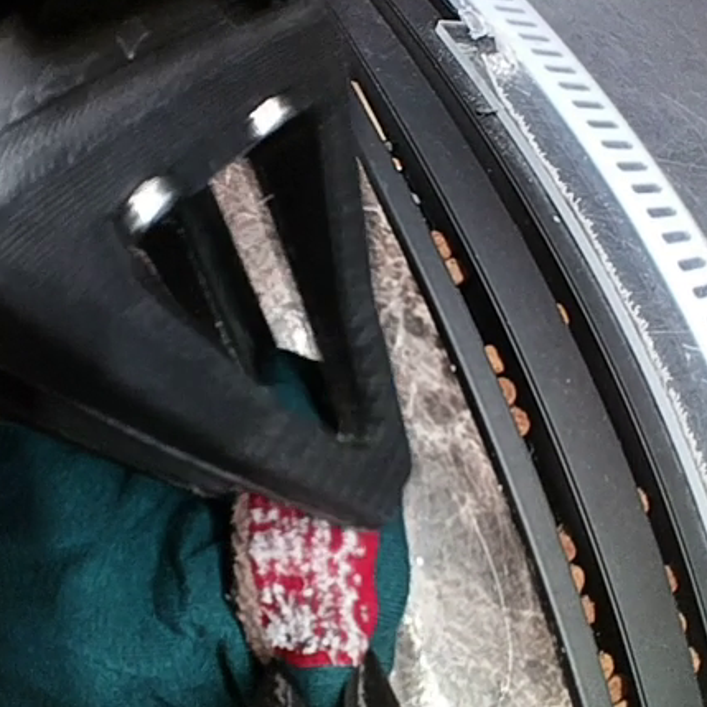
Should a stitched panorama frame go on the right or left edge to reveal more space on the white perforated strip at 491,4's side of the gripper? right
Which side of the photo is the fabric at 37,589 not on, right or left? right
